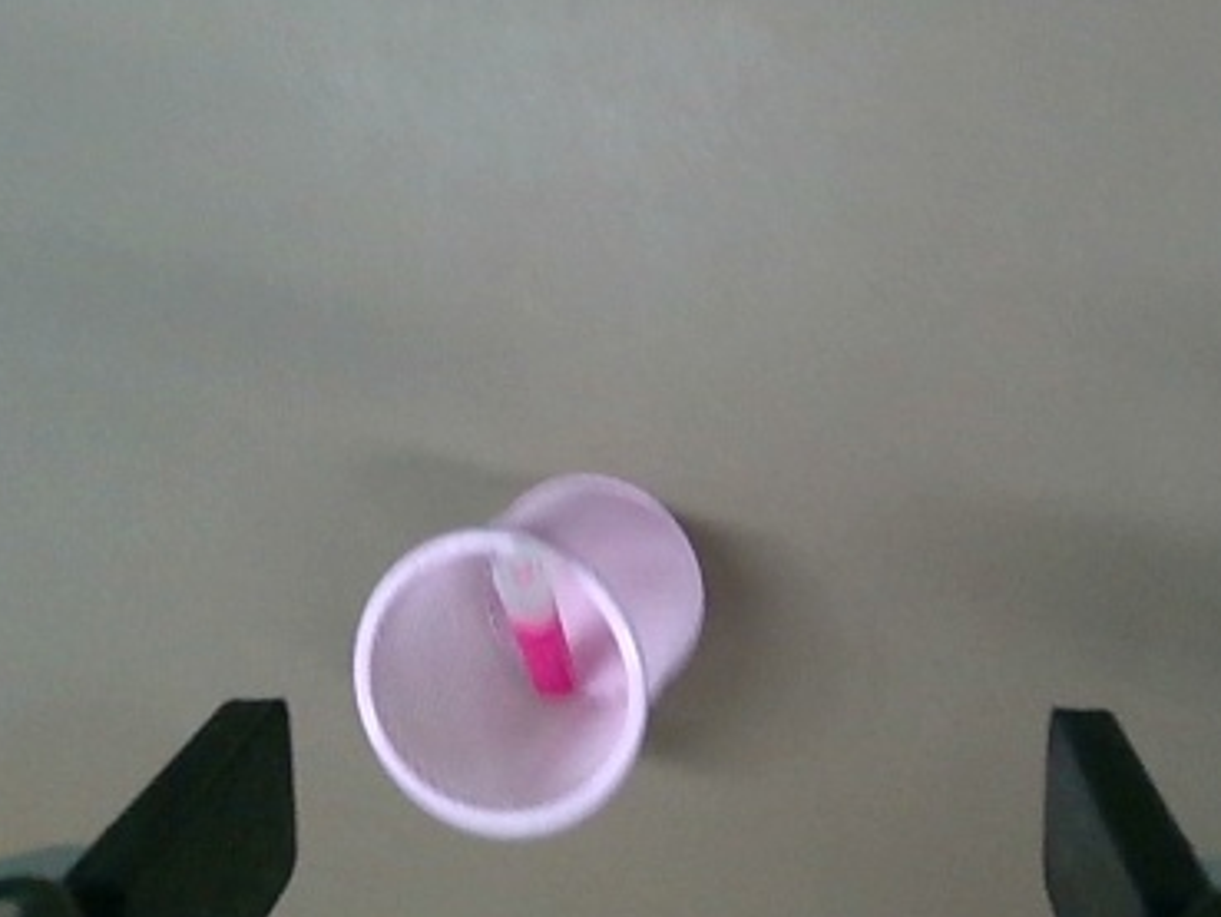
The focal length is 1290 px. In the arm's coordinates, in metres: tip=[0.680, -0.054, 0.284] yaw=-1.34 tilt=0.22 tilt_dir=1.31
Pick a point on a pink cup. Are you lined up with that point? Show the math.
Pink cup: pixel (494, 756)
Spot straight below the gripper: (886, 488)
Offset right in the image ≈ -0.124 m
Offset up in the image ≈ -0.082 m
Image right, in the arm's axes = (cos(yaw), sin(yaw)) = (cos(-1.34), sin(-1.34)) = (0.229, -0.973)
Image up, in the arm's axes = (-sin(yaw), cos(yaw)) = (0.973, 0.229)
Move = offset right · image right + offset up · image up = -0.124 · (0.229, -0.973) + (-0.082) · (0.973, 0.229) = (-0.108, 0.102) m
New position = tip + move = (0.680, -0.054) + (-0.108, 0.102) = (0.572, 0.048) m
Distance to move = √((-0.108)² + 0.102²) = 0.149 m
Lined up (within 0.02 m)? 0.149 ≥ 0.02, so no
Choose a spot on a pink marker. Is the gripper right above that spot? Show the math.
Pink marker: pixel (554, 673)
Spot straight below the gripper: (886, 488)
Offset right in the image ≈ -0.114 m
Offset up in the image ≈ -0.063 m
Image right, in the arm's axes = (cos(yaw), sin(yaw)) = (cos(-1.34), sin(-1.34)) = (0.229, -0.973)
Image up, in the arm's axes = (-sin(yaw), cos(yaw)) = (0.973, 0.229)
Move = offset right · image right + offset up · image up = -0.114 · (0.229, -0.973) + (-0.063) · (0.973, 0.229) = (-0.087, 0.096) m
New position = tip + move = (0.680, -0.054) + (-0.087, 0.096) = (0.593, 0.042) m
Distance to move = √((-0.087)² + 0.096²) = 0.130 m
Lined up (within 0.02 m)? 0.130 ≥ 0.02, so no
